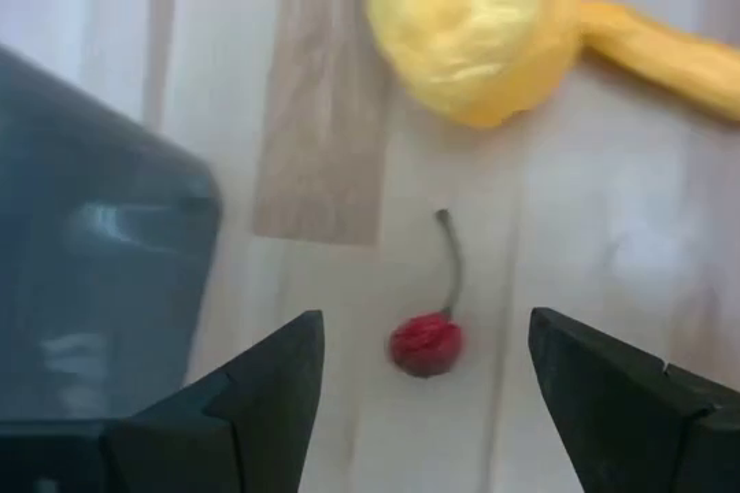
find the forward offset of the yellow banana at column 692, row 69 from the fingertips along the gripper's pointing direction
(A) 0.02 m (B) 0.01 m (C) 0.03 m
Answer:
C
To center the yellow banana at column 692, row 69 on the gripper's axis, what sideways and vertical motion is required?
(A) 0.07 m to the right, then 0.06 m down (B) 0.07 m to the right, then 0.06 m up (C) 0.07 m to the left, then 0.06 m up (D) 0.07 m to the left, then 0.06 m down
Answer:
B
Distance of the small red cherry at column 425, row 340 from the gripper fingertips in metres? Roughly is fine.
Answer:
0.02 m
